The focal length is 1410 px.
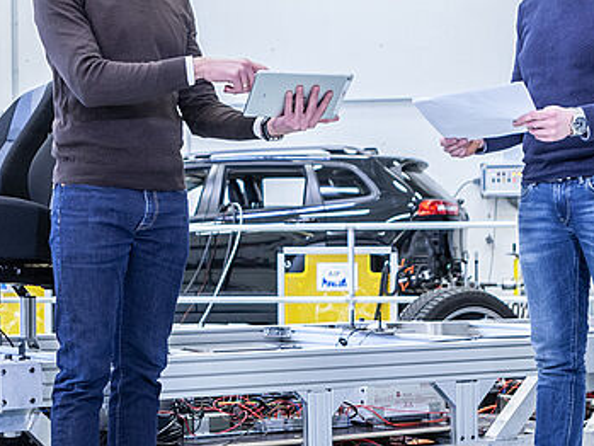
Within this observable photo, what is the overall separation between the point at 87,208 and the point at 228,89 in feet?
1.26

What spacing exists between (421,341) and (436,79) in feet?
28.1

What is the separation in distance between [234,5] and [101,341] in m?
10.1

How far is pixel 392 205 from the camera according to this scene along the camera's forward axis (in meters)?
8.78

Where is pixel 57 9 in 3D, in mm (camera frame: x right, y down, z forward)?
(-504, -450, 2953)

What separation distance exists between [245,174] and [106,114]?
6.06 m

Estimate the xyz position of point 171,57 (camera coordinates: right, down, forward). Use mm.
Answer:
(-285, -375, 3200)

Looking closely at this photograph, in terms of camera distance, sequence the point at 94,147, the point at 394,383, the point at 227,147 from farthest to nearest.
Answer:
the point at 227,147 > the point at 394,383 > the point at 94,147

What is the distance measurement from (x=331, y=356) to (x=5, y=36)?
1001cm

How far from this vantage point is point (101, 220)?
295 cm

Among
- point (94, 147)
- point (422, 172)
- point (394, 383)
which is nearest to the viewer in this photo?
point (94, 147)

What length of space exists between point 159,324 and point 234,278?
230 inches

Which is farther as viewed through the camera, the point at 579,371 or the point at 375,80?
the point at 375,80

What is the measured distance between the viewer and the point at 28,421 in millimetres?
3255

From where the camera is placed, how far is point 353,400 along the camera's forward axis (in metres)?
4.62

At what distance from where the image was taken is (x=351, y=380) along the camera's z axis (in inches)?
147

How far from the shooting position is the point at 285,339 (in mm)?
4609

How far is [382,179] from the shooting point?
8.87m

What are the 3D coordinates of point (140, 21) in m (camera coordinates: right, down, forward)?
(-0.34, -0.44, 3.08)

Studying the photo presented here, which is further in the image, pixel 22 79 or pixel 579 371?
pixel 22 79

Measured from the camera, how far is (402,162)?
9134mm

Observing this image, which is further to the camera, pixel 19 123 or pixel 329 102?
pixel 19 123

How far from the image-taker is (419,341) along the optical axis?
162 inches
